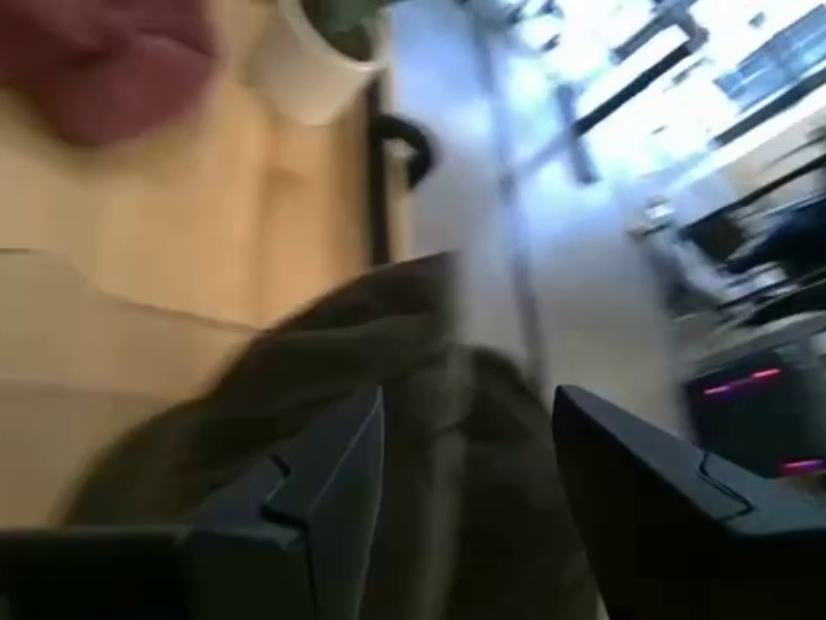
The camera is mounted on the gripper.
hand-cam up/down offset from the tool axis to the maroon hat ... 7.9 cm up
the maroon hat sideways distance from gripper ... 19.6 cm to the left
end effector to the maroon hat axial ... 25.6 cm
